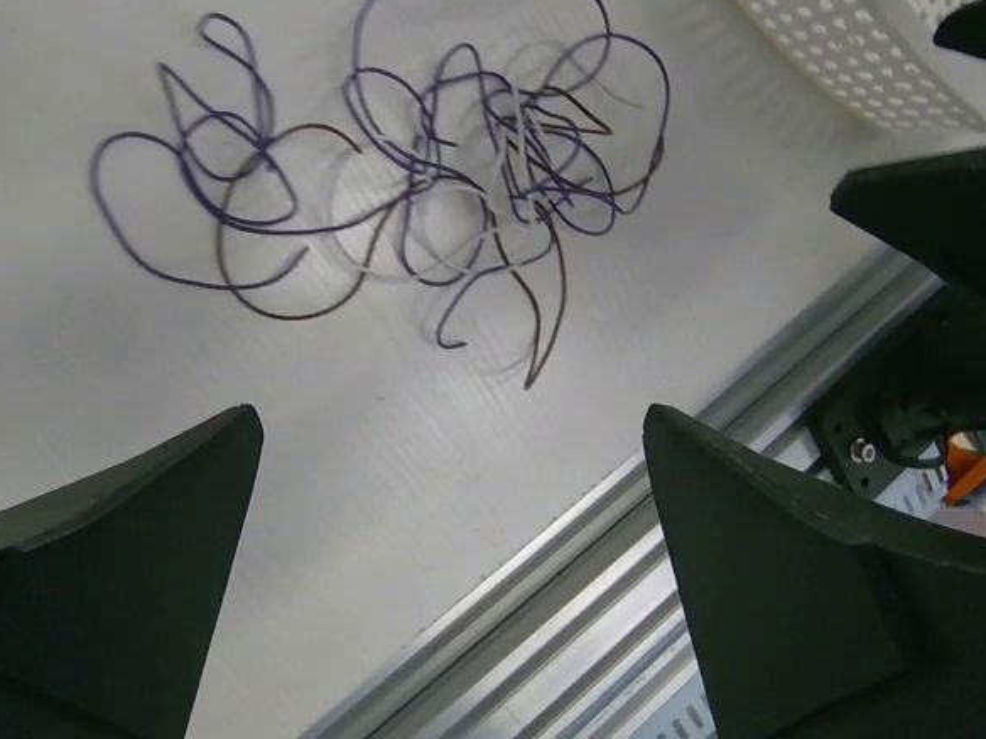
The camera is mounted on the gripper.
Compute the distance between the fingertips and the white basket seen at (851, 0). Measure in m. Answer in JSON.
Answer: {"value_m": 0.250}
